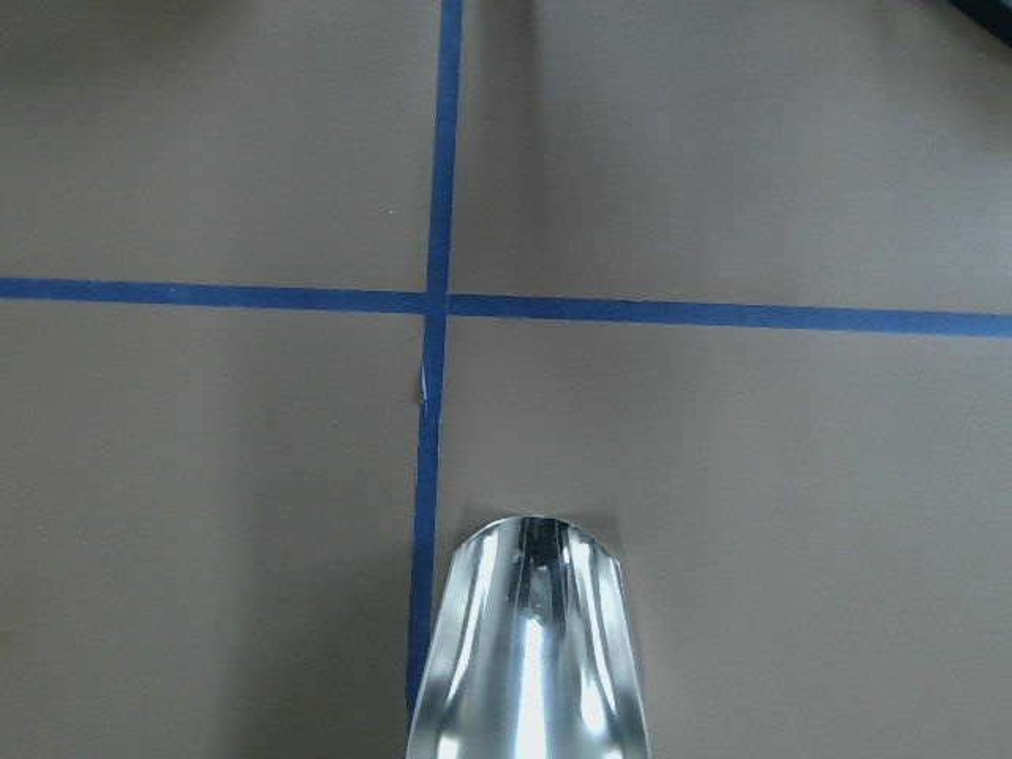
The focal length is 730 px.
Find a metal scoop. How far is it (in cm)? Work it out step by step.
Position in the image: (528, 679)
Edge pixels: (434, 638), (630, 638)
Apparent size = 630 - 434 = 196 px
Real size ~ 8.3 cm
Depth = focal length * real size / apparent size = 730 * 8.3 / 196 = 30.9 cm
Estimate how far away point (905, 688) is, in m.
0.316
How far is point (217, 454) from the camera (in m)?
0.335
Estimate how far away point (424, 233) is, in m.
0.333
